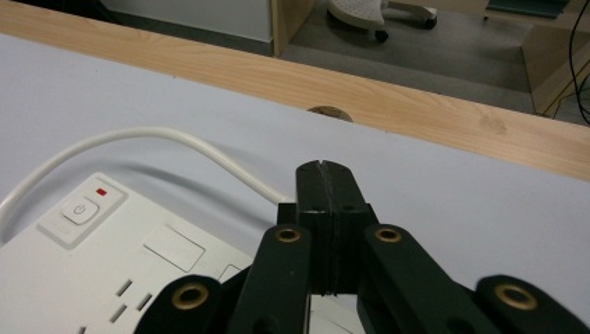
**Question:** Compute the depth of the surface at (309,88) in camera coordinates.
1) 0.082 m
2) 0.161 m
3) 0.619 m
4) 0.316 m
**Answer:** 4)

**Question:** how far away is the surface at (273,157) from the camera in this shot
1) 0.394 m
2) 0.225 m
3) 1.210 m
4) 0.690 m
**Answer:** 2)

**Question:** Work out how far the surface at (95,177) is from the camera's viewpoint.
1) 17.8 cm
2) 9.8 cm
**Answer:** 1)

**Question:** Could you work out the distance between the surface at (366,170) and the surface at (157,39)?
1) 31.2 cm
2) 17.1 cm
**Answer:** 1)

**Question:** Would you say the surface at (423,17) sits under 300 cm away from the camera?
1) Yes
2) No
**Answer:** 1)

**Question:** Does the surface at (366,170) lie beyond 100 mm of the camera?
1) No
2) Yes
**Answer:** 2)

